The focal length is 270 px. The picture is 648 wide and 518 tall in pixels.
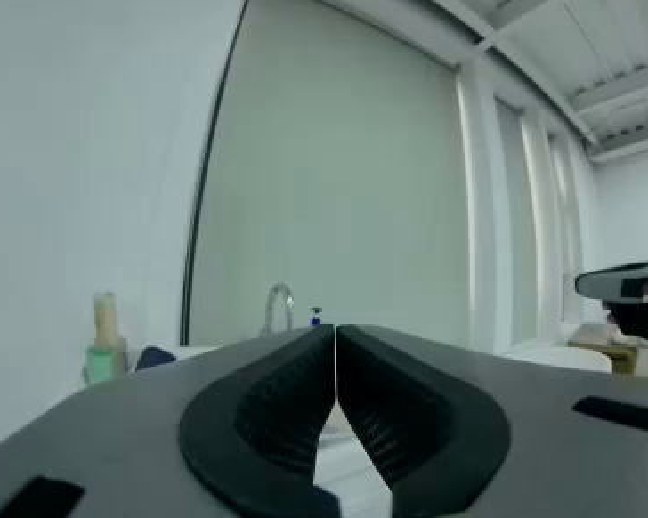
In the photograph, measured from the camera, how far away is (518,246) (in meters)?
1.921

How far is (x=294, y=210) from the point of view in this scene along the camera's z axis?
3.499ft

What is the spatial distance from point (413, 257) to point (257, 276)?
79.1 centimetres

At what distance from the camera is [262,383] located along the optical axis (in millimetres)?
76

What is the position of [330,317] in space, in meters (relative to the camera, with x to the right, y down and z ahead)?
(0.026, 0.247, 1.150)

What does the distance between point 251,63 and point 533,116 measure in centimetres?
264.4

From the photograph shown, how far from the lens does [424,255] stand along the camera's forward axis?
4.572 feet

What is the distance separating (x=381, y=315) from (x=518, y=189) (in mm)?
1764

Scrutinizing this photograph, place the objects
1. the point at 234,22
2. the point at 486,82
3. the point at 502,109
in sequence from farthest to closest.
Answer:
the point at 502,109
the point at 486,82
the point at 234,22

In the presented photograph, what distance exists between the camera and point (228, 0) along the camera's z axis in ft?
2.382

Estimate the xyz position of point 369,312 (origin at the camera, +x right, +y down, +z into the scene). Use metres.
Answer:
(0.204, 0.245, 1.238)

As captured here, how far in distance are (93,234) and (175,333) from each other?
37.5 cm

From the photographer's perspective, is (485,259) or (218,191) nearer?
(218,191)

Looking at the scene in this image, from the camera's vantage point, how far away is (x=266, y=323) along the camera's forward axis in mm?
833

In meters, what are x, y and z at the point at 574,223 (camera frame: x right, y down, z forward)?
(2.727, -0.237, 2.310)

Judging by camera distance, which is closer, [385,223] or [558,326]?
[385,223]

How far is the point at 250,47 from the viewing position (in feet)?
3.065

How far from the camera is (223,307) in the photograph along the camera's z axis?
959mm

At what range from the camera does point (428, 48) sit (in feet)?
4.720

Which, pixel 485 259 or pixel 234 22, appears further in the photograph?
pixel 485 259

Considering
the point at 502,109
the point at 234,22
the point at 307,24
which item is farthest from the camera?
the point at 502,109

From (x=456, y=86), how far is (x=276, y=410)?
2.221 m

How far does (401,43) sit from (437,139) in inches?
27.54
